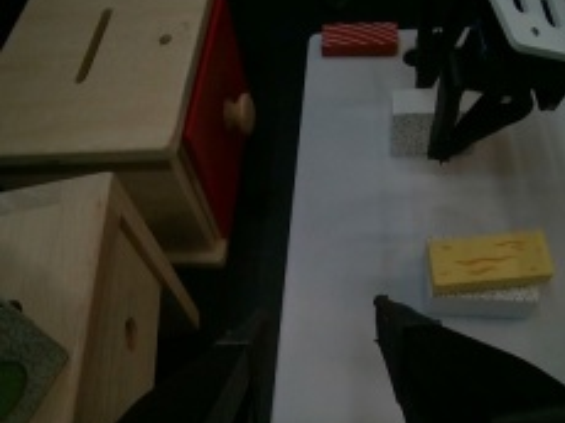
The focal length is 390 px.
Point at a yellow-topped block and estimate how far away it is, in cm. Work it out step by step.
Pixel: (514, 259)
Edges: (431, 267), (549, 256)
Apparent span = √((549 − 431)² + (267 − 256)²) = 119 px
True span ≈ 7.3 cm
Depth = focal length × true span / apparent span = 390 × 7.3 / 119 = 23.9 cm
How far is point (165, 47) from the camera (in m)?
0.24
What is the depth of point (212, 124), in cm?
26.1
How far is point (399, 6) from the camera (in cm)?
38.2
